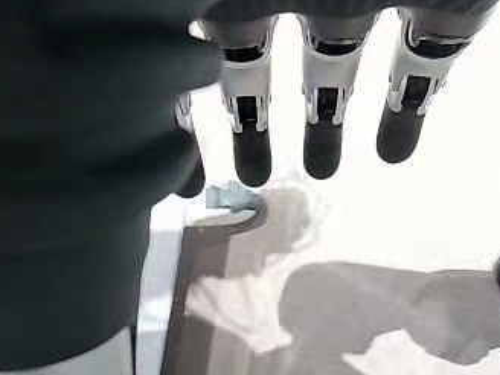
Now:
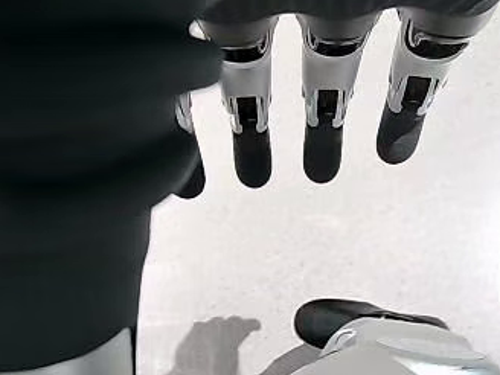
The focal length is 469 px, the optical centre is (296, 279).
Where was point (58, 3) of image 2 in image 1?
on the gripper
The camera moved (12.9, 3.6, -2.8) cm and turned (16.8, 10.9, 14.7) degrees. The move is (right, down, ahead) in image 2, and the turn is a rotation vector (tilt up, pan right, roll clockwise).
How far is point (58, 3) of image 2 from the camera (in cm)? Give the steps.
Match in image 1: it moves with the camera, so can't triangulate
Depth by eye ≈ 4.4 cm
